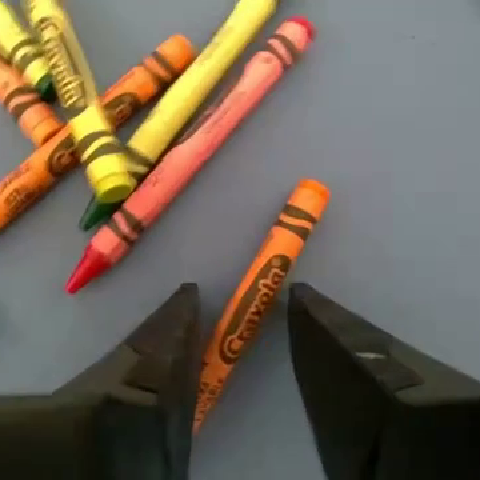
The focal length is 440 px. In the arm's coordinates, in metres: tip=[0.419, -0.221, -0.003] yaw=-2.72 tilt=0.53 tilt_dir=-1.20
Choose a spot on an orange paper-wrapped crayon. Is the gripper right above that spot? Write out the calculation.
Orange paper-wrapped crayon: at (256, 306)
Spot straight below the gripper: (243, 313)
Error right in the picture ≈ 0.003 m
Error up in the picture ≈ 0.002 m
Picture right, in the arm's axes = (cos(yaw), sin(yaw)) = (cos(-2.72), sin(-2.72)) = (-0.912, -0.409)
Picture up, in the arm's axes = (-sin(yaw), cos(yaw)) = (0.409, -0.912)
Move = error right × picture right + error up × picture up = 0.003 × (-0.912, -0.409) + 0.002 × (0.409, -0.912) = (-0.002, -0.003) m
Target = tip + move = (0.419, -0.221) + (-0.002, -0.003) = (0.417, -0.224) m
Length of the move = √((-0.002)² + (-0.003)²) = 0.004 m
Lined up (within 0.02 m)? 0.004 < 0.02, so yes
